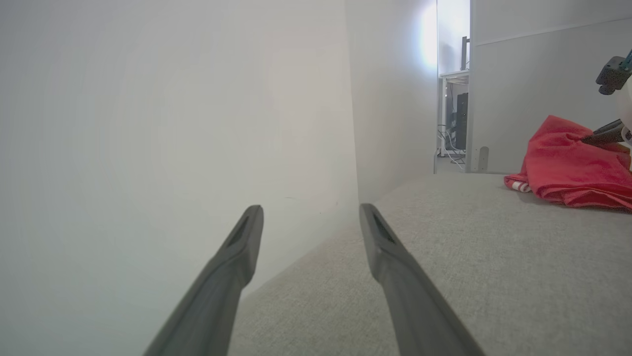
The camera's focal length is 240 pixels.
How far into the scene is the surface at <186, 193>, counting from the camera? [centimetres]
Approximately 27.9 centimetres
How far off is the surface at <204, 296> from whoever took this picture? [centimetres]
Approximately 6.4 centimetres
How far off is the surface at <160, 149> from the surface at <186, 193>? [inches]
Approximately 2.2 inches
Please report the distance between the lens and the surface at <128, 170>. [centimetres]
Approximately 23.4 centimetres
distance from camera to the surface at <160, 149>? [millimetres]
Approximately 256 millimetres
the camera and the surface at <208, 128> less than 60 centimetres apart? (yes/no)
Yes
